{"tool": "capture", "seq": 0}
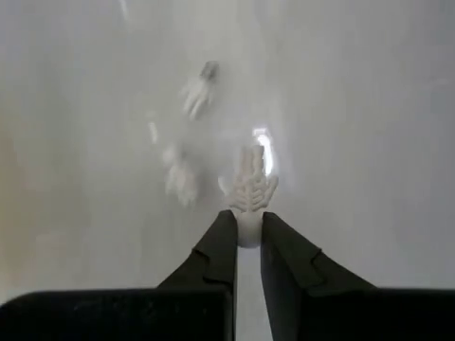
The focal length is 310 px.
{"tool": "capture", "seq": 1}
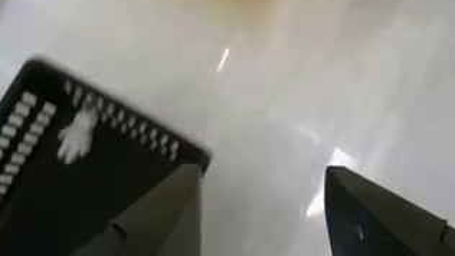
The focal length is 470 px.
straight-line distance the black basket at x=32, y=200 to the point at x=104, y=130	6.1cm
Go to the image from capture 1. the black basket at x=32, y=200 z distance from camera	28.7cm
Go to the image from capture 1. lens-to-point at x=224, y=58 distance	30.9cm
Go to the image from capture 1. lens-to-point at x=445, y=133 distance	30.8cm
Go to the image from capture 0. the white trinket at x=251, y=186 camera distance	10.8cm
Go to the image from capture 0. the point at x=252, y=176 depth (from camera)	11.0cm
